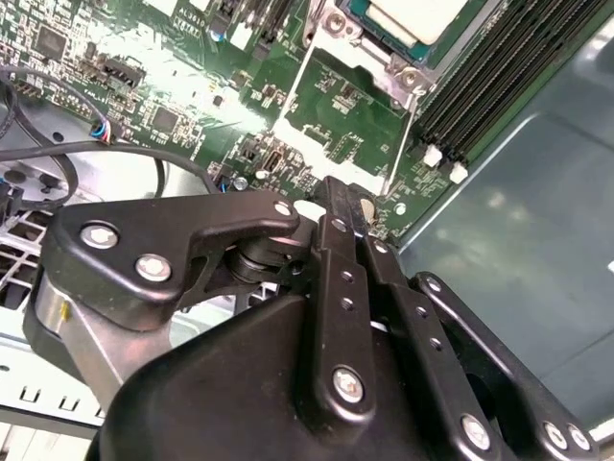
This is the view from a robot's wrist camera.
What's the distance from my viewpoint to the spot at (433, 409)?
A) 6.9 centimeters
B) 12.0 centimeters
A
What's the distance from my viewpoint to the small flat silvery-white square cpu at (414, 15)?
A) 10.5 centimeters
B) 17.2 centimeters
B
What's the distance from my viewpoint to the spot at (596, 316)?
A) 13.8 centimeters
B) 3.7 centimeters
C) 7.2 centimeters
A
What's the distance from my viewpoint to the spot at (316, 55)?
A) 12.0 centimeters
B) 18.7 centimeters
B
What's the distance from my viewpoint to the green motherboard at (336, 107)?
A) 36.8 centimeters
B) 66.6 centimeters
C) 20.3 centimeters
C
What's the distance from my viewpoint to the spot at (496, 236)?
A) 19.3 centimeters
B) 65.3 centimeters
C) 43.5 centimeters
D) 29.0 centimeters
A
